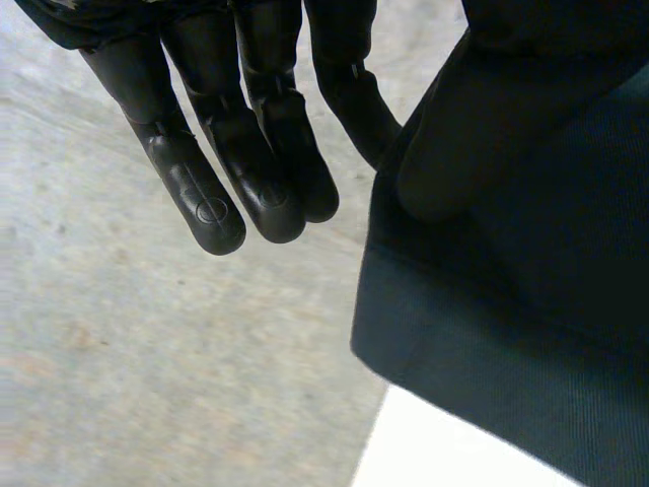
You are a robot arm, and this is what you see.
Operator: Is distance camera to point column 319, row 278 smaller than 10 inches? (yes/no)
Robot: No.
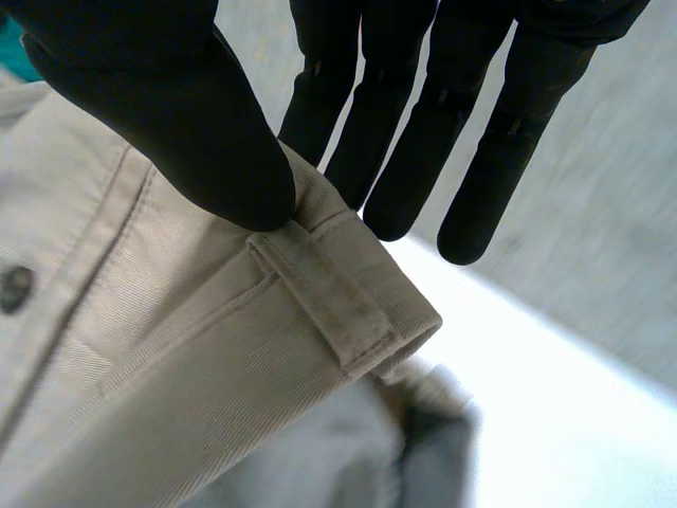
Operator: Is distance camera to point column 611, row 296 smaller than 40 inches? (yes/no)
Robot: Yes.
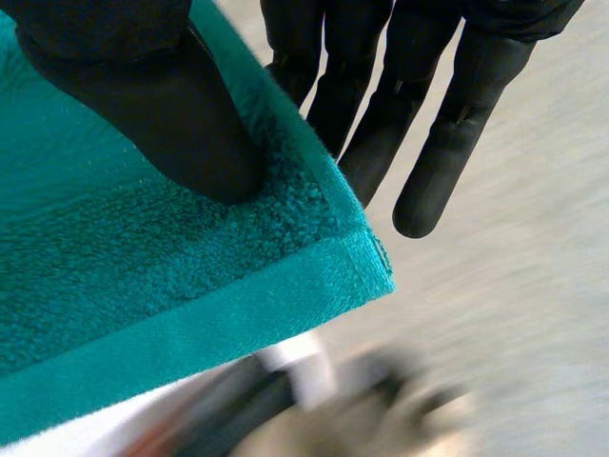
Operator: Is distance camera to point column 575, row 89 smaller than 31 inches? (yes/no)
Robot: Yes.
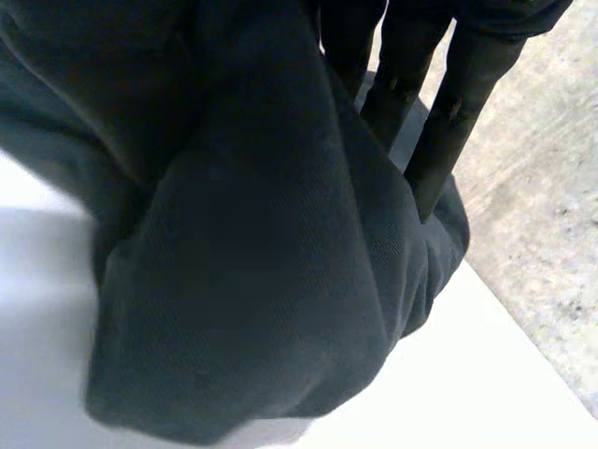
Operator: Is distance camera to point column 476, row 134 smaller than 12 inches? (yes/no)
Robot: No.
